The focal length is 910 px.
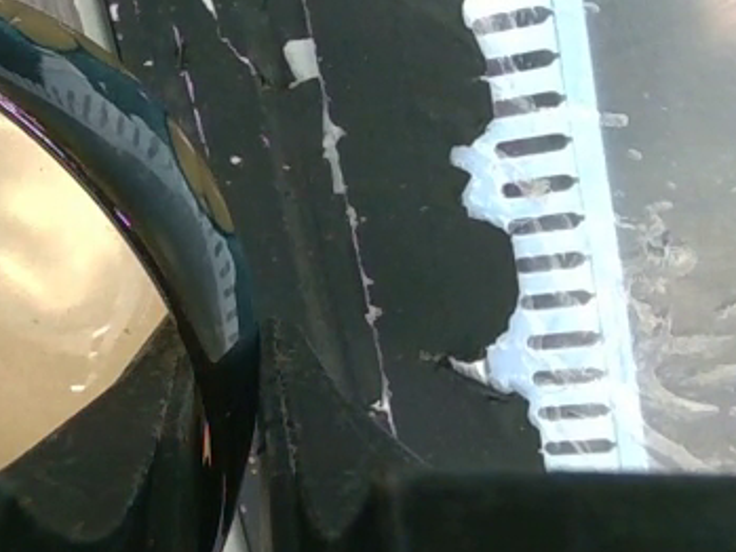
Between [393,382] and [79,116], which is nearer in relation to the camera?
[79,116]

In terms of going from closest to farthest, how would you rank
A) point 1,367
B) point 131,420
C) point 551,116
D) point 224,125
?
1. point 131,420
2. point 1,367
3. point 551,116
4. point 224,125

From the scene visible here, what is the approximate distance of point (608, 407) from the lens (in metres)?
0.26

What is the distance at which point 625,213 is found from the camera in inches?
9.56

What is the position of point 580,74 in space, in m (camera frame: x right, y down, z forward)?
(0.052, -0.050, 0.233)

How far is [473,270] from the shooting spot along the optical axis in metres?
0.26

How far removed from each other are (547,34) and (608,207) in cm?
4.7

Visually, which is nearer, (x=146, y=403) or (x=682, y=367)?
(x=146, y=403)

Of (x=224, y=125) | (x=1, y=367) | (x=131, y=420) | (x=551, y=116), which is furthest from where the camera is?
(x=224, y=125)

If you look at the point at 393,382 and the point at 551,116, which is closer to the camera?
the point at 551,116

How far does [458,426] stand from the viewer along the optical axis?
27.6 cm

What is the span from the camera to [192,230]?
11.7 centimetres

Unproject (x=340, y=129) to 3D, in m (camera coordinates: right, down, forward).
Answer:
(-0.008, -0.040, 0.251)

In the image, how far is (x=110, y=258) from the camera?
0.568ft

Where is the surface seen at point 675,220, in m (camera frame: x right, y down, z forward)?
(0.076, -0.014, 0.241)

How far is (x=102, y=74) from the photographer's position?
4.65 inches

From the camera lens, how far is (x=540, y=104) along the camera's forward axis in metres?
0.24

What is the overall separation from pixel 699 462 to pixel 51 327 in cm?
17.8

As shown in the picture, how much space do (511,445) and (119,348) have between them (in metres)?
0.14

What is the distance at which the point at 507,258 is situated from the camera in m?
0.25

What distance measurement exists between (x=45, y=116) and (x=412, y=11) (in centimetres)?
14.8

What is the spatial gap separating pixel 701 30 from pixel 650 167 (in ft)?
0.11
